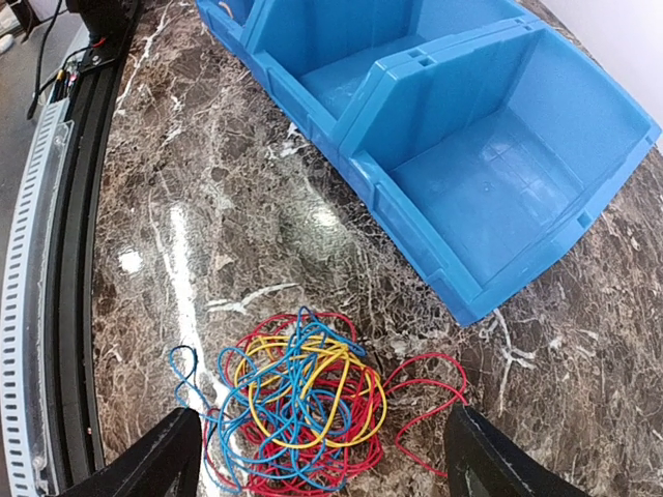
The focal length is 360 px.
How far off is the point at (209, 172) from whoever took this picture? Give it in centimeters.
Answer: That's 30.6 centimeters.
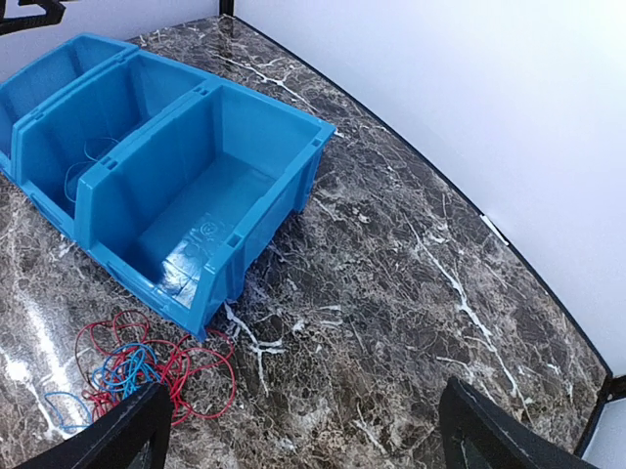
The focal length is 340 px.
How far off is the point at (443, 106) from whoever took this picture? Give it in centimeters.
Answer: That's 46.4 centimeters.
